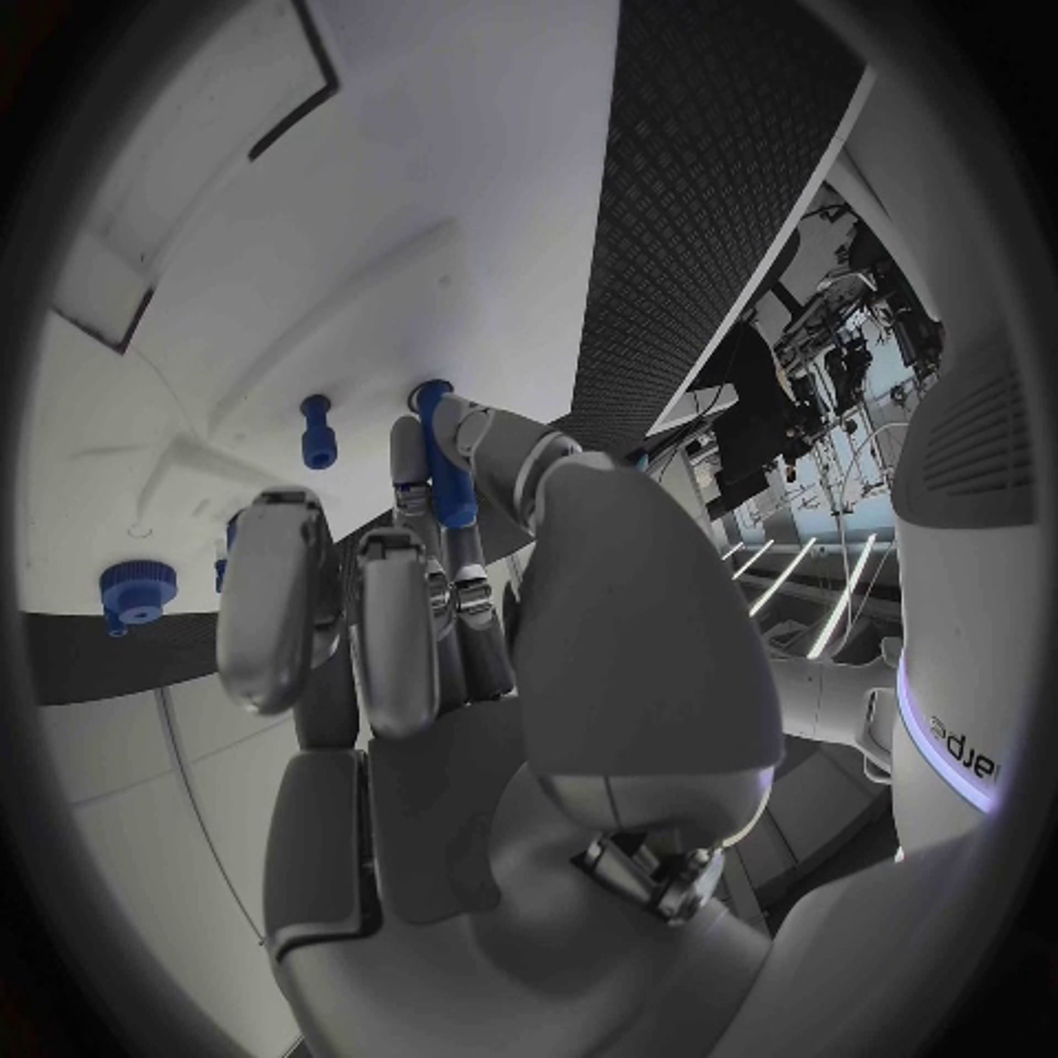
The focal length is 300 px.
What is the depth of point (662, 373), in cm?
25.4
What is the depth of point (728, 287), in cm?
15.5
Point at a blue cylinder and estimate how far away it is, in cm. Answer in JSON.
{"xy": [318, 441], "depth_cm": 8.8}
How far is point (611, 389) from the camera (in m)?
0.240
